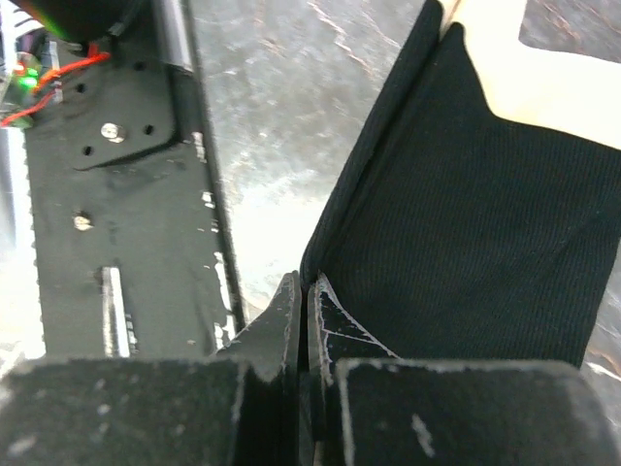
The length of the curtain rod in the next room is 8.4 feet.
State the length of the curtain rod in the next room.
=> 8.4 feet
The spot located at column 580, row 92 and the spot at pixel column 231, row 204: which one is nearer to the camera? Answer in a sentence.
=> From the camera's viewpoint, the closer of the spot located at column 580, row 92 and the spot at pixel column 231, row 204 is the spot located at column 580, row 92.
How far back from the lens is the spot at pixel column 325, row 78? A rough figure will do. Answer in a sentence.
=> The estimated depth of the spot at pixel column 325, row 78 from the camera is 220mm.
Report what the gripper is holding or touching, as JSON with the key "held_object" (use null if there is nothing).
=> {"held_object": "black ribbed cloth"}
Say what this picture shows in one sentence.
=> A gripper pinches the edge of a piece of dark ribbed fabric lying on a grey, marble-patterned surface.
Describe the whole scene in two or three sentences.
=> Dark gripper jaws at the bottom of the view are closed on a fold of black ribbed fabric, with a pale cream-coloured piece at its top edge. The fabric rests on a grey surface with speckles and veins like marble. On the left is a black mechanical part with screws, red wires and a glowing green light.
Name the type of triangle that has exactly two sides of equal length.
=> An isosceles triangle
